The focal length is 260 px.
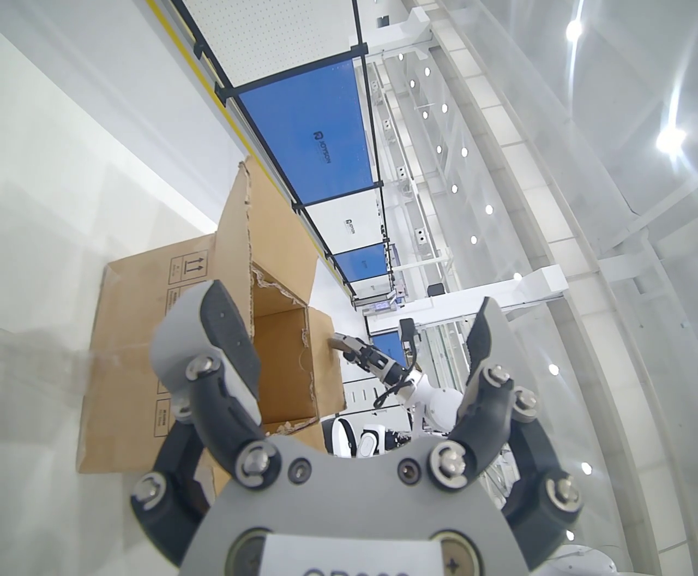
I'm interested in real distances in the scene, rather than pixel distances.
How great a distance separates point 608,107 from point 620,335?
427.4cm

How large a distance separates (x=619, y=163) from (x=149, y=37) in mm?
6657

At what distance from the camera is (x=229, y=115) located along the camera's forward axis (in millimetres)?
2008

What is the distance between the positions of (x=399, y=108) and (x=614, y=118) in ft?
18.073

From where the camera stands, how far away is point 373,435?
7.191ft

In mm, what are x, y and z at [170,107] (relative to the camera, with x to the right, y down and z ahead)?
(-1038, -1005, 1376)

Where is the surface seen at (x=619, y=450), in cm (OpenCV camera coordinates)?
(511.8, 317.8, 456.4)

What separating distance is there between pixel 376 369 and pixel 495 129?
7.270 meters

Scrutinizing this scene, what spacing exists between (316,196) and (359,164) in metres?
0.659

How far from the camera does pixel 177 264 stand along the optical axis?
288 millimetres

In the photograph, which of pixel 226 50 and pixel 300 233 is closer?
pixel 300 233

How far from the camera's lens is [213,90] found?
1.832m

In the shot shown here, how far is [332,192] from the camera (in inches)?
123.08

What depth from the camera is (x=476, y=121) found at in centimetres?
670.6

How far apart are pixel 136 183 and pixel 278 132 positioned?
7.548 ft

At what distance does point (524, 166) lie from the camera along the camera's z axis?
5943mm

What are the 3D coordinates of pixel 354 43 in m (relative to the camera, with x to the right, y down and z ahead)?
(-0.021, -1.717, 1.748)

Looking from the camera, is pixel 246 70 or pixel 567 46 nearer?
pixel 246 70

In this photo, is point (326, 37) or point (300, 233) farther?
point (326, 37)

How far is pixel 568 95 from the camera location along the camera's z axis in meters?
4.698

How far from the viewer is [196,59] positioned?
1655 mm

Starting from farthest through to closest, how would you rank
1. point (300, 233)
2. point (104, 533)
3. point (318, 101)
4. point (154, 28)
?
point (318, 101) → point (154, 28) → point (300, 233) → point (104, 533)

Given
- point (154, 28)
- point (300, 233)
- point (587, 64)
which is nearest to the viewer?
point (300, 233)
